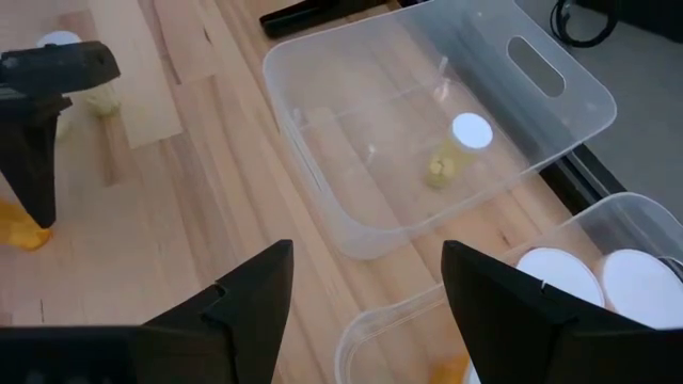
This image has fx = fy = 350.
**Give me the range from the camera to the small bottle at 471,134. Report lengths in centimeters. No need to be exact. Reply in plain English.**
By my estimate, the small bottle at 471,134 is 22cm from the camera.

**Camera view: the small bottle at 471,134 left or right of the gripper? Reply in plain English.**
In this image, the small bottle at 471,134 sits on the gripper's right.

